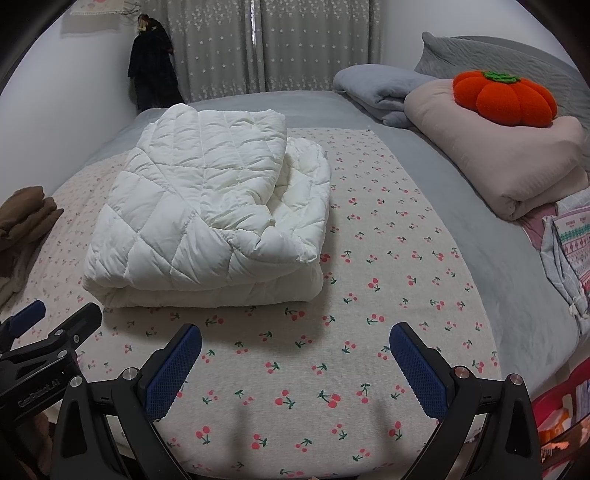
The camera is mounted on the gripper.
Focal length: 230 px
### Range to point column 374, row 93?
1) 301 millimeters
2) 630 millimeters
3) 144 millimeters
2

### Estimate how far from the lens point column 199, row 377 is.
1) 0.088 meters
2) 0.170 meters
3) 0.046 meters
2

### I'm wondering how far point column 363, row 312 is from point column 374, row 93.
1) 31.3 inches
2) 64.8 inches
1

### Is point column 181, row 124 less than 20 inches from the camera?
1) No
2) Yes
2

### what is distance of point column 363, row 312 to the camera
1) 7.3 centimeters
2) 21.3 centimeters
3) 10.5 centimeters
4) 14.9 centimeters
2

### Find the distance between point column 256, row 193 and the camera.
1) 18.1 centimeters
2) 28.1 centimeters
1

